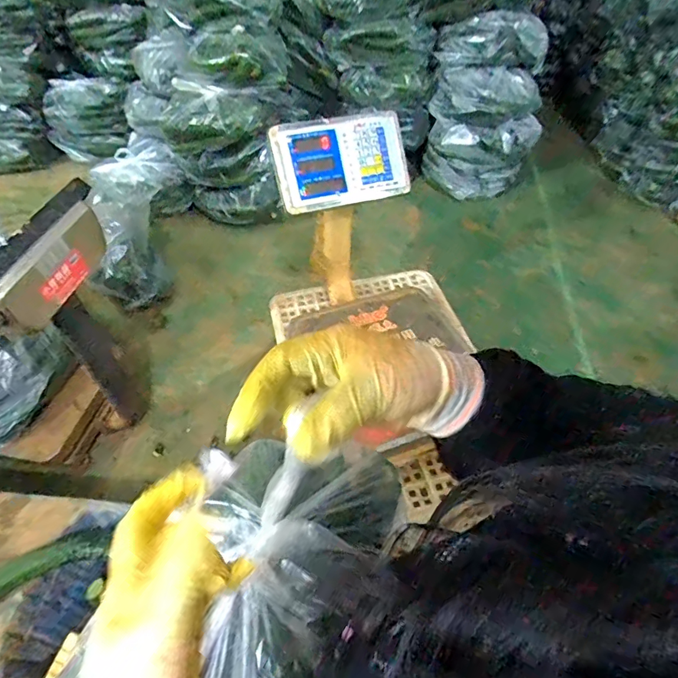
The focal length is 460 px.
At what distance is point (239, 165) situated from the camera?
4.766ft

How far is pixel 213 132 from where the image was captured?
1342 mm

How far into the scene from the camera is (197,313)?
130.8cm

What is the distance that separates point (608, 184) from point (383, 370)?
1.86 metres

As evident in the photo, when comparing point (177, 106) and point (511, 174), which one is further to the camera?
point (511, 174)

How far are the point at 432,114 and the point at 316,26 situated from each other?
0.47 metres

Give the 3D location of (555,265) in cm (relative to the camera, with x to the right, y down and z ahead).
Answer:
(68.3, -23.3, 145.1)

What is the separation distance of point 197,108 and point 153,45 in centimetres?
39.4

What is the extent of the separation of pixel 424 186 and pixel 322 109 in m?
0.45

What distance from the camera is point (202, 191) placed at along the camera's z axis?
1540 mm

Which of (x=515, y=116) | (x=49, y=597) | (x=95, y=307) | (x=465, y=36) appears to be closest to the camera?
(x=49, y=597)

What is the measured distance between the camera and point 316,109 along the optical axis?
5.254 ft

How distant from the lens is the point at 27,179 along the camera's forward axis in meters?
1.85

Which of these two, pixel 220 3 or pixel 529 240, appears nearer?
pixel 220 3

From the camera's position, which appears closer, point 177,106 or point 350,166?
point 350,166

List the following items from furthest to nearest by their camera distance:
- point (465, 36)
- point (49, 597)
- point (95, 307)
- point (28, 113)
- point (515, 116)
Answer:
point (28, 113), point (515, 116), point (465, 36), point (95, 307), point (49, 597)

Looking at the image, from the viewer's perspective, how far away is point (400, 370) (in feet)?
0.92

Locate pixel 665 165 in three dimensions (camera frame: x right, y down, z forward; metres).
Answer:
(1.240, -0.659, 1.739)

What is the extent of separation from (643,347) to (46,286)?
4.565ft

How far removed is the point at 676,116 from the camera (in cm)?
147.5

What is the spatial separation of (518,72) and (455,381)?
5.001 ft

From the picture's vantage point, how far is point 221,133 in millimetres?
1345

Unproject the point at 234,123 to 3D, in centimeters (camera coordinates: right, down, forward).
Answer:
(-32.0, -66.0, 141.5)
